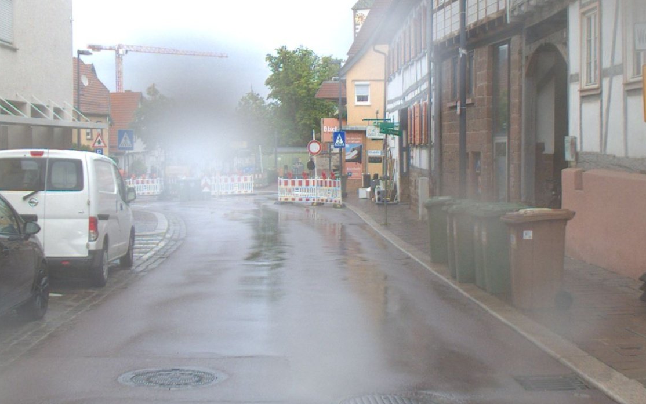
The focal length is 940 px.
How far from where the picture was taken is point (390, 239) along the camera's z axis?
21596 millimetres

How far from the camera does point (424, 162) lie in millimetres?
29311

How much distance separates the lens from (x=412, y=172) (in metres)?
33.2

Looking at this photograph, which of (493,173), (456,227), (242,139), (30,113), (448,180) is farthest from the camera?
(242,139)

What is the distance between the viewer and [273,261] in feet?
128

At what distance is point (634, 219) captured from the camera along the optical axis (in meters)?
13.0

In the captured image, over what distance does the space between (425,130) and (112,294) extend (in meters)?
17.1

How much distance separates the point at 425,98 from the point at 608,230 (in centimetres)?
1589

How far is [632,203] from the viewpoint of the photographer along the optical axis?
13039mm

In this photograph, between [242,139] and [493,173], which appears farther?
[242,139]

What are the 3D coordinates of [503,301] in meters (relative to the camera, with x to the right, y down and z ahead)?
(2.17, 1.13, 11.34)

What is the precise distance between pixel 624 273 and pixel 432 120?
15.0m

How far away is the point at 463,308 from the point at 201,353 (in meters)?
3.76

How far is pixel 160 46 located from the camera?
34.4 meters

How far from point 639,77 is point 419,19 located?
1711 centimetres

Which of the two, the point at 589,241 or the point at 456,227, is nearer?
the point at 456,227

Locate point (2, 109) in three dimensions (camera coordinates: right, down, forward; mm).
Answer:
(-6928, -1917, 20108)

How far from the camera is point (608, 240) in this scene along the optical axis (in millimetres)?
14211

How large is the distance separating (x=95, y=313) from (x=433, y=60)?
698 inches

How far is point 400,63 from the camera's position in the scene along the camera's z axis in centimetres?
3654

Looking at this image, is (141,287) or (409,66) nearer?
(141,287)

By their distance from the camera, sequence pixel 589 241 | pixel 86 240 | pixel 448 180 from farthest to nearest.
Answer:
pixel 448 180 > pixel 589 241 > pixel 86 240

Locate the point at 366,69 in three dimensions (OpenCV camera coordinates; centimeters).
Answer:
(240, -689, 5104)
